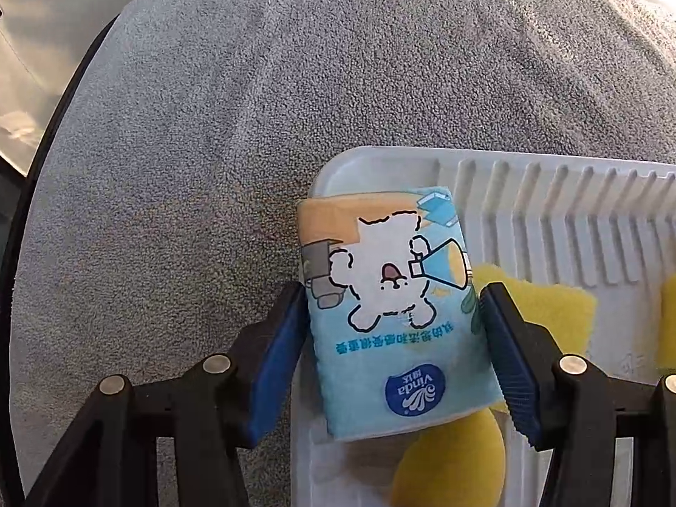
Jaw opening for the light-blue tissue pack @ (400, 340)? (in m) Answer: 0.049 meters
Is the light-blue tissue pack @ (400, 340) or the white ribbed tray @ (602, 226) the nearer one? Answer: The light-blue tissue pack
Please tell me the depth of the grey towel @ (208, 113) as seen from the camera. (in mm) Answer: 199 millimeters
